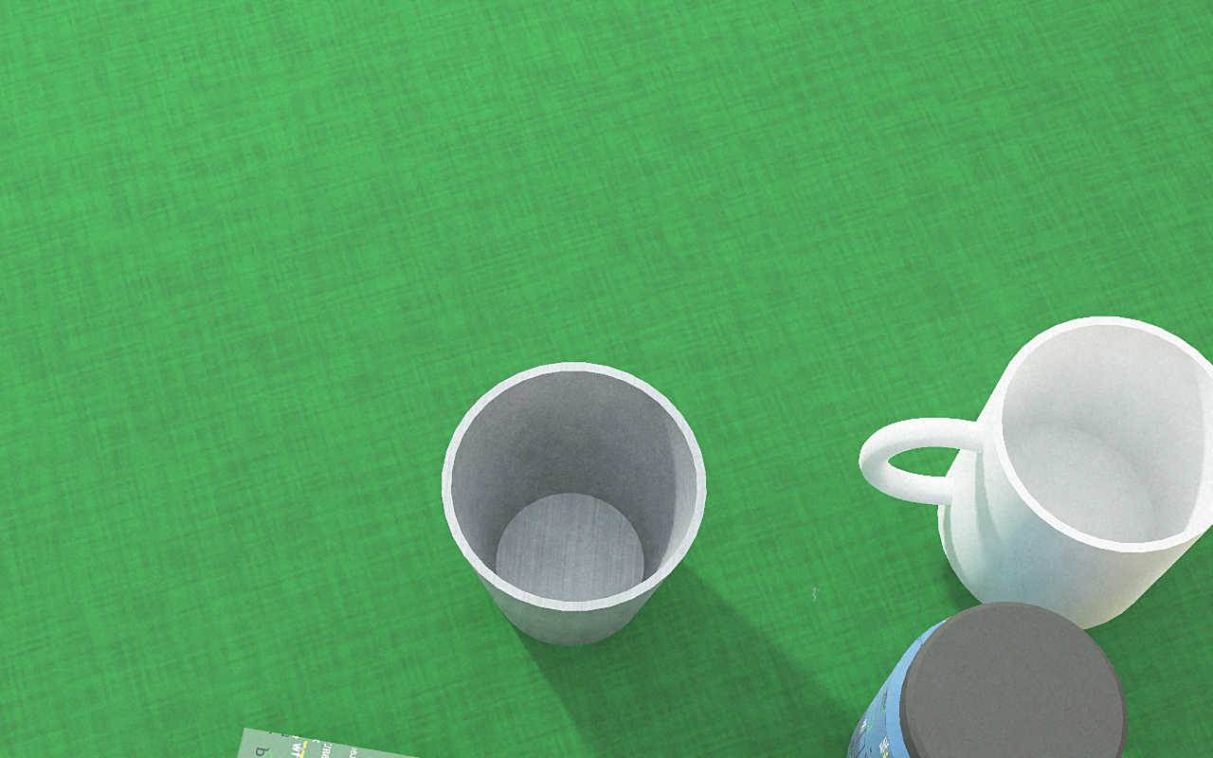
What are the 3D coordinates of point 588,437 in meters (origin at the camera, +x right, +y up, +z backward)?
(-0.006, -0.020, -0.662)

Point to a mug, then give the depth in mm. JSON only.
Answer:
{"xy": [1082, 458], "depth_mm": 710}

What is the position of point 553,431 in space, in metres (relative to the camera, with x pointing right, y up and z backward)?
(-0.018, -0.018, -0.658)

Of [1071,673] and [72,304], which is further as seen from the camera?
[72,304]

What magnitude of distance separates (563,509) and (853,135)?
7.87 inches

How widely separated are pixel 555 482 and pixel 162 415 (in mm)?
151

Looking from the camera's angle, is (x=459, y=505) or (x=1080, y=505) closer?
(x=459, y=505)

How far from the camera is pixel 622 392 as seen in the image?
2.073ft

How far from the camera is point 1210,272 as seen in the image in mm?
748

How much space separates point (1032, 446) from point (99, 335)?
355mm

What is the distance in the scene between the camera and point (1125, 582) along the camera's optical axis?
634 mm

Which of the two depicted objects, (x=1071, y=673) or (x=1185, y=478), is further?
(x=1185, y=478)

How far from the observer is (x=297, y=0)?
0.78 m

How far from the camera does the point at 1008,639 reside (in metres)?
0.57

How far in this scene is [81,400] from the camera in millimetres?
710

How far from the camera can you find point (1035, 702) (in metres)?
0.56

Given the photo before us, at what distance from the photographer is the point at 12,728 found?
660 mm

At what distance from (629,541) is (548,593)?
3.6cm
